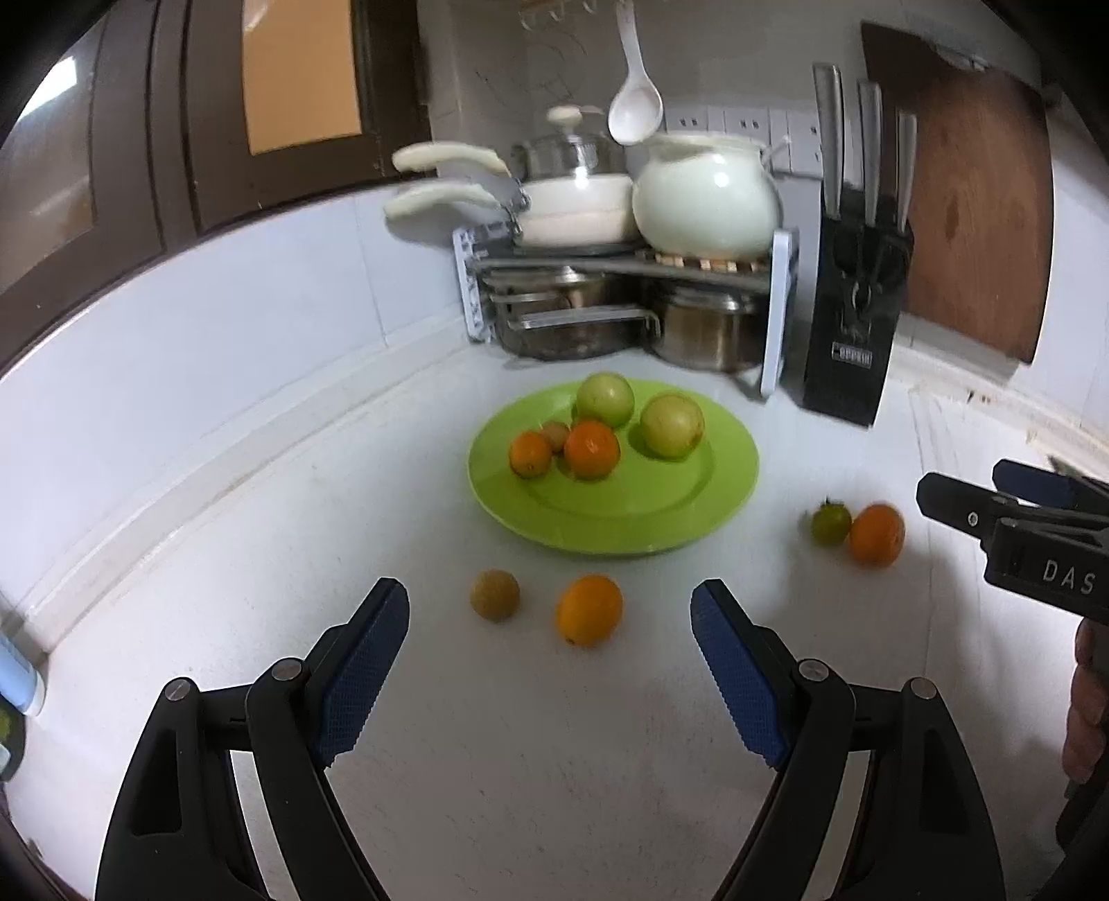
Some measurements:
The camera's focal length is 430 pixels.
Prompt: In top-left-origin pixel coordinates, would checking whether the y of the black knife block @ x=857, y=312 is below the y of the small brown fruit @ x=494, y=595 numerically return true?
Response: yes

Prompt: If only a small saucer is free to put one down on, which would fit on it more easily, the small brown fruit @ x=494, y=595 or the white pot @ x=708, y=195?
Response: the small brown fruit

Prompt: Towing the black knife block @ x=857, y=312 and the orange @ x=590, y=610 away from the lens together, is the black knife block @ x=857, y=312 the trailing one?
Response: no

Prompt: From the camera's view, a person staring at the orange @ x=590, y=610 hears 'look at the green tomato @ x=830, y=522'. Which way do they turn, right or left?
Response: right

